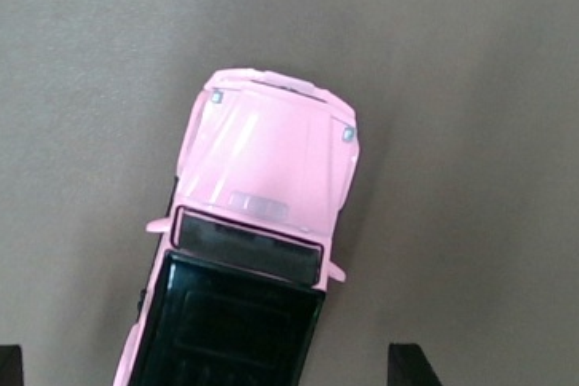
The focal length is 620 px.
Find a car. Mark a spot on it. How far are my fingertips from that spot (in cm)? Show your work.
Where the fingertips would meet: pixel (206, 355), depth ≈ 16.4 cm
Car: pixel (217, 342), depth ≈ 15.8 cm
Forward = object depth − fingertip depth = 15.8 − 16.4 = -0.6 cm
Right of the fingertips ≈ 0.3 cm
Down from the fingertips ≈ -0.6 cm
Distance = √(forward² + right² + down²) = √((-0.6)² + 0.3² + (-0.6)²) = 0.9 cm
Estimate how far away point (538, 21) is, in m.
0.201
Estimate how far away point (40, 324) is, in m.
0.202
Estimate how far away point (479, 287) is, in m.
0.206
